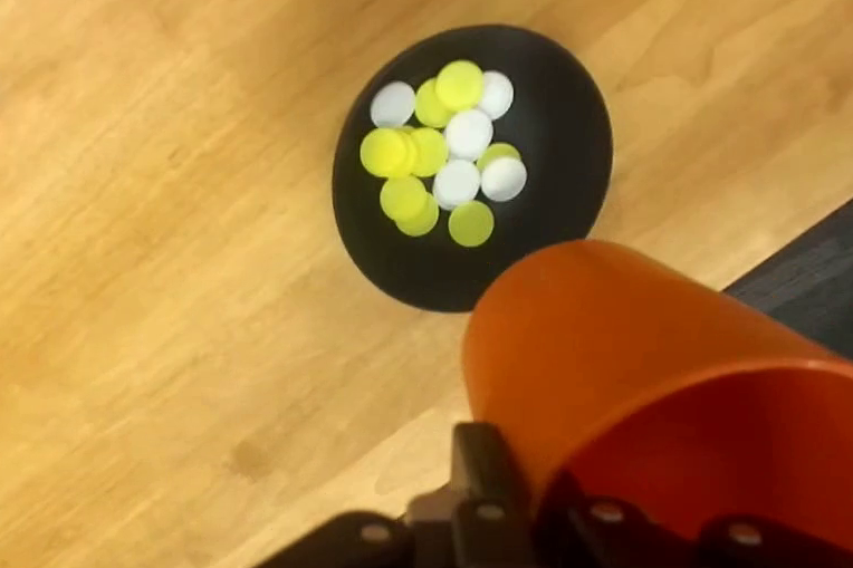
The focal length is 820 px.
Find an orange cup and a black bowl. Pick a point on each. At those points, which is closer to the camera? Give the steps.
Orange cup: pixel (649, 391), depth: about 13.0 cm
Black bowl: pixel (430, 273), depth: about 53.6 cm
Comparison: 13.0 < 53.6
Closer: orange cup
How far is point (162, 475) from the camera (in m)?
0.62
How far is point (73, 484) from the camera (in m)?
0.61
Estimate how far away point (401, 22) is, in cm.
49.1
